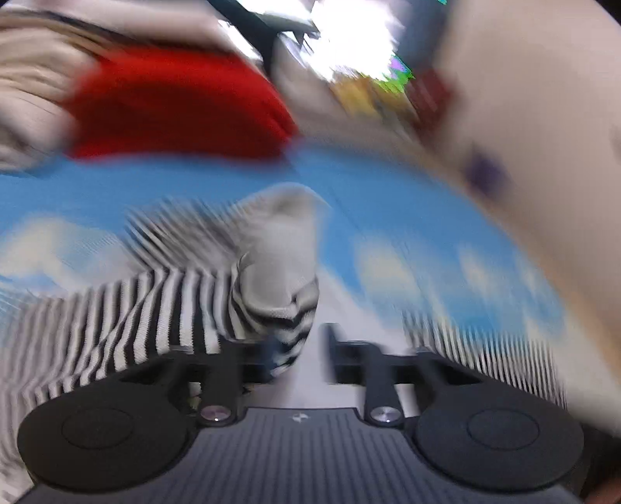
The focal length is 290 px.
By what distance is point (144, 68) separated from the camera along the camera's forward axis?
48.1 cm

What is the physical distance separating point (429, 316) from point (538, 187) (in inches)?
46.63

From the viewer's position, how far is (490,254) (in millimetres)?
728

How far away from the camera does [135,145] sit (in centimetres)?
55.1

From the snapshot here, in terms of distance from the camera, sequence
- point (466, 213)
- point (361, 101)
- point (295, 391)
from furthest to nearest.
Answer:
1. point (361, 101)
2. point (466, 213)
3. point (295, 391)

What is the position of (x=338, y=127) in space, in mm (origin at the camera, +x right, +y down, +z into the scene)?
(153, -574, 1155)

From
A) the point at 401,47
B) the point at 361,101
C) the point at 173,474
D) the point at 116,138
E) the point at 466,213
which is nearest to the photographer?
the point at 173,474

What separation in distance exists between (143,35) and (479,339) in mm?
970

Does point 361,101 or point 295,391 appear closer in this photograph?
point 295,391

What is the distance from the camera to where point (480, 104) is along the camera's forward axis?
114.1 cm

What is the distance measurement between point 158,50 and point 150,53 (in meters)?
0.024

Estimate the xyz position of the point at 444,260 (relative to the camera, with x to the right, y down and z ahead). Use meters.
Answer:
(0.323, 0.002, 0.609)

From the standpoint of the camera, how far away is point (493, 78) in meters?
1.027

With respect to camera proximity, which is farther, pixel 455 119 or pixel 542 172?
pixel 455 119

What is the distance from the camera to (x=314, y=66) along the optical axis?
1.677 metres

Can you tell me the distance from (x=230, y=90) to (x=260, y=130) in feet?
0.404

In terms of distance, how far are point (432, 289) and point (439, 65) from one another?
4.982ft

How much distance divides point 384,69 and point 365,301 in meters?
1.758

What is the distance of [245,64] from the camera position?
0.639m

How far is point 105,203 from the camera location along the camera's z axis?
0.465 metres

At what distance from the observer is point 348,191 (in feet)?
2.553

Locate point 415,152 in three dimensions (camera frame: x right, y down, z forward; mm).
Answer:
(585, -562, 1361)

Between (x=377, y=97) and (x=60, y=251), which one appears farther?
(x=377, y=97)
